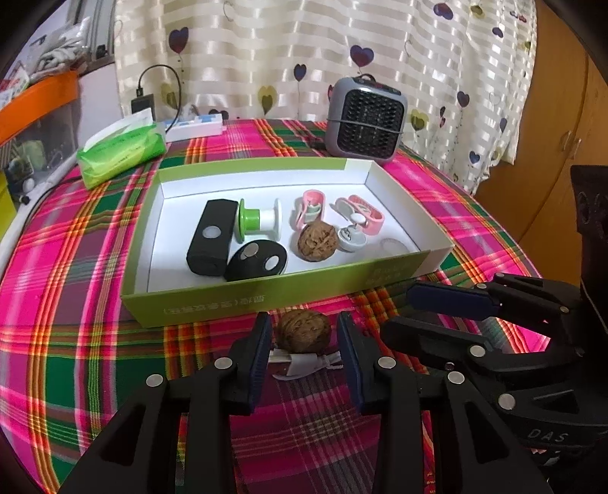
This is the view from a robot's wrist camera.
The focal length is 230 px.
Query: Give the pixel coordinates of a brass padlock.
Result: I don't see a brass padlock.
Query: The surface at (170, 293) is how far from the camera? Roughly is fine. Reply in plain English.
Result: The surface at (170, 293) is at a depth of 4 inches.
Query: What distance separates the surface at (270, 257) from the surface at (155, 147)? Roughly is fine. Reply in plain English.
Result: The actual distance between the surface at (270, 257) and the surface at (155, 147) is close to 10 inches.
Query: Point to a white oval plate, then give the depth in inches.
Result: This image doesn't seem to have a white oval plate in it.
